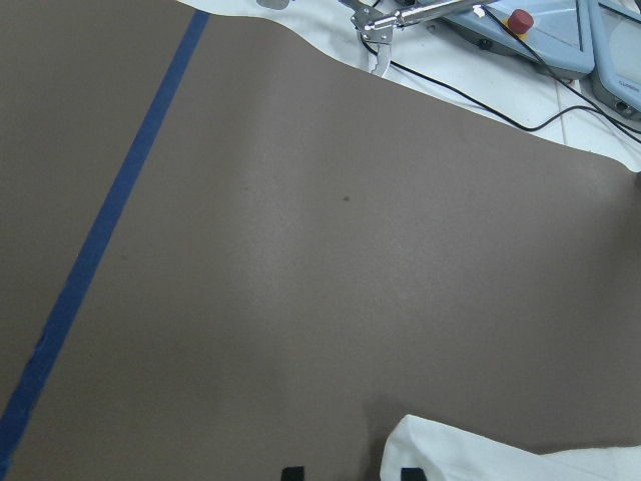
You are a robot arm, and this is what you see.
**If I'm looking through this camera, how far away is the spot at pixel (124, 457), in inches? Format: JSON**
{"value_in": 7.4}

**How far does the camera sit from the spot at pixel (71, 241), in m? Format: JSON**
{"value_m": 0.221}

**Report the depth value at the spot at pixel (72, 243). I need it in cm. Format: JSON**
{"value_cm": 22.1}

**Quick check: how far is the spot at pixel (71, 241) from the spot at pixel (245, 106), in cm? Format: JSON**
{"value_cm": 13.1}

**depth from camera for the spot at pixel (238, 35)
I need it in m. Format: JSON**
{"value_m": 0.318}

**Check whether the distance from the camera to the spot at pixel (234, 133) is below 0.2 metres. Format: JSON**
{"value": false}

